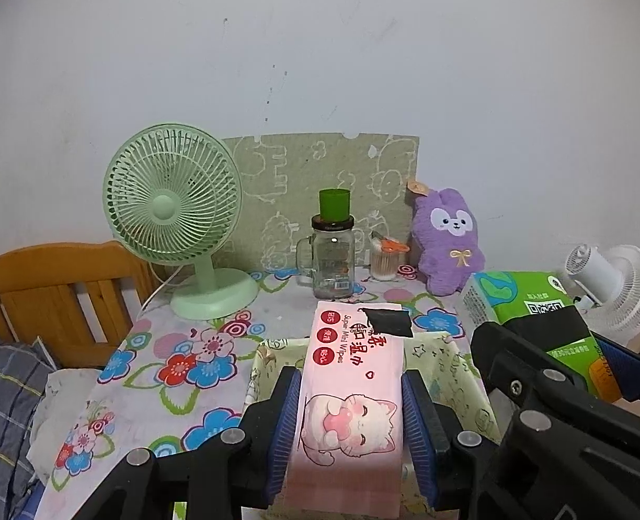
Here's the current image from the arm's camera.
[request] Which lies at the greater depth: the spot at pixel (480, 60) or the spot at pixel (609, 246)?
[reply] The spot at pixel (609, 246)
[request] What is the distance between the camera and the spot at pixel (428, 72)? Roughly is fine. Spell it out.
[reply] Five hundred fifty-four millimetres
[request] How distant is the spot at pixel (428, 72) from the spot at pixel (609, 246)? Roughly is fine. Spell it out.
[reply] Seven hundred ninety-seven millimetres
